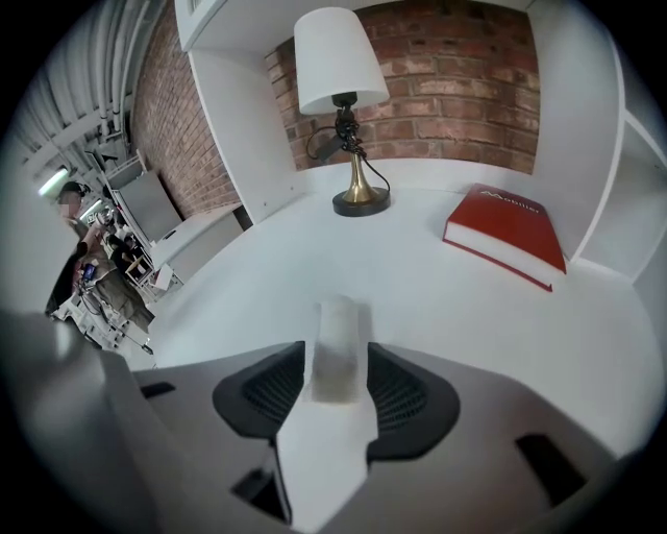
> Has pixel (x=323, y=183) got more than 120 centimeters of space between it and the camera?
no
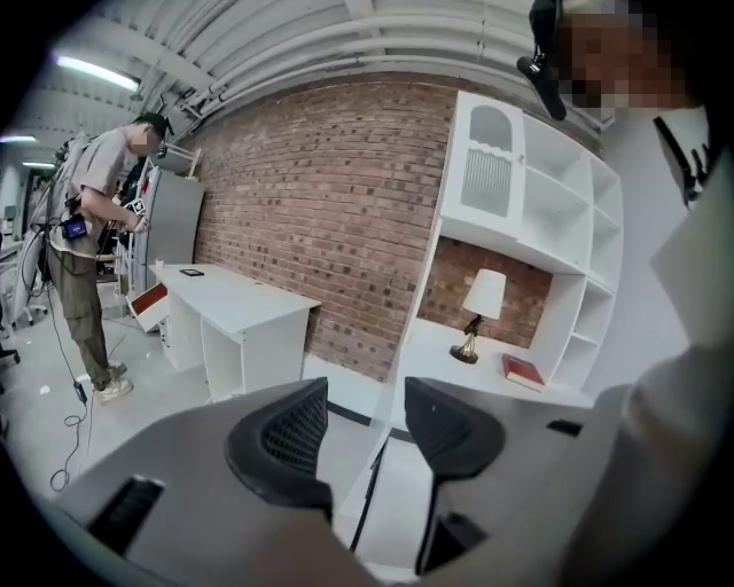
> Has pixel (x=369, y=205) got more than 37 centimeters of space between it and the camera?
yes
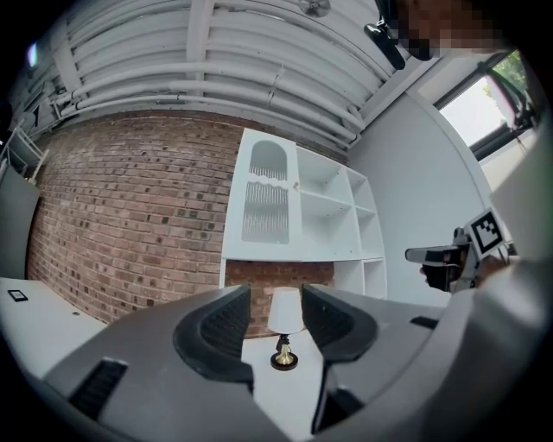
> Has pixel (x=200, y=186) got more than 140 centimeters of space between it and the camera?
no
